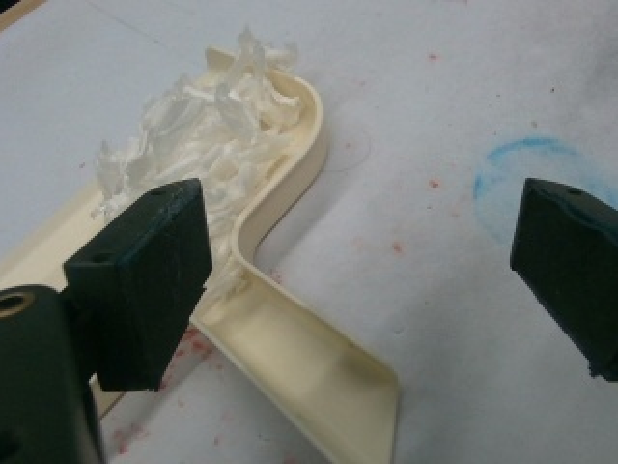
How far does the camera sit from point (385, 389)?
12.4 centimetres

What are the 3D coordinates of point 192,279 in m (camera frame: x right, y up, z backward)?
(-0.026, -0.011, -0.097)

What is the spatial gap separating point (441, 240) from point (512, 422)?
0.196 feet

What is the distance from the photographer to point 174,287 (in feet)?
0.29

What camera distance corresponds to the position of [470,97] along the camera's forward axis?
17.1 centimetres

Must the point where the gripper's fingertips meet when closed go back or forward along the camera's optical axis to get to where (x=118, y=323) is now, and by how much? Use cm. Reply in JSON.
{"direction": "back", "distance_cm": 3.3}

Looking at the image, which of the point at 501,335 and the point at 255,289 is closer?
the point at 501,335

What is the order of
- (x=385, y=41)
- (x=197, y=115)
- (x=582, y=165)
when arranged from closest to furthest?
(x=582, y=165), (x=197, y=115), (x=385, y=41)

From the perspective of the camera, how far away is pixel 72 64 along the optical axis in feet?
0.93

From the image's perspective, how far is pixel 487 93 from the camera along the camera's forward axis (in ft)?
0.55

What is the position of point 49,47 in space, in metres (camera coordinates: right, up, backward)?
(-0.180, 0.129, -0.304)

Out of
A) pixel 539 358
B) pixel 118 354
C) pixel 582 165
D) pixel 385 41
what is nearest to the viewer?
pixel 118 354

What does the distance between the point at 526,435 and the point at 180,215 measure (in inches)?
4.09

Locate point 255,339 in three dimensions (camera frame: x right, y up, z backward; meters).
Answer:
(-0.018, -0.037, -0.145)

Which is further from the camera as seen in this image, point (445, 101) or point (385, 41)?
point (385, 41)

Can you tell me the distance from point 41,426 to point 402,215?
0.12 meters

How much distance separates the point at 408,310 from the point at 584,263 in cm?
6.3

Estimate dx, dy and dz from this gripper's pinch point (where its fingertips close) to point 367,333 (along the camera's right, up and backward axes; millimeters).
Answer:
(6, -37, -27)

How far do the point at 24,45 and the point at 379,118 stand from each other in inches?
11.31

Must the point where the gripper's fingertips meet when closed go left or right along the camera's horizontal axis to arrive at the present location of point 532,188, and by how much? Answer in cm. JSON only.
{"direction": "right", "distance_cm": 3.8}

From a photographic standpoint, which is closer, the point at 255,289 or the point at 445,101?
the point at 255,289

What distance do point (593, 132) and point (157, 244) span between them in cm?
15.2

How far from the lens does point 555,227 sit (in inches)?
3.34

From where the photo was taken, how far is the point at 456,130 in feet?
0.54

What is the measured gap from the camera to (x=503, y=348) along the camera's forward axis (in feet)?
0.39

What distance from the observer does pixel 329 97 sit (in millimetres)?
196

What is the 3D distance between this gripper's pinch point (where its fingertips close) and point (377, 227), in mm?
47
